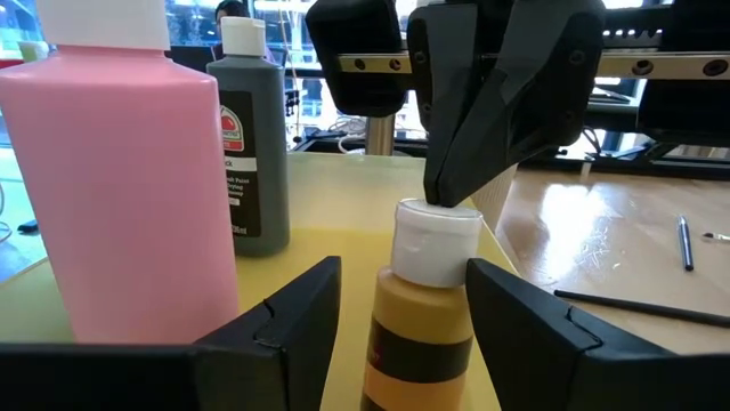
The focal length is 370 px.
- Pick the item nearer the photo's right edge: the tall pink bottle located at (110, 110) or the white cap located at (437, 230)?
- The white cap.
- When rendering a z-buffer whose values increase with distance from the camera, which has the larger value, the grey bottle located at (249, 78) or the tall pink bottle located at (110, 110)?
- The grey bottle.
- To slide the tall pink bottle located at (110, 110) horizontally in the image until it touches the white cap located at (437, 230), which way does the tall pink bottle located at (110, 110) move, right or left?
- Right.
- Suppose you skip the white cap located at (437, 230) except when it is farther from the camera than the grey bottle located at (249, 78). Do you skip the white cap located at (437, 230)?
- Yes.
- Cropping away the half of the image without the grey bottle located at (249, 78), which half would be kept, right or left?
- Left.
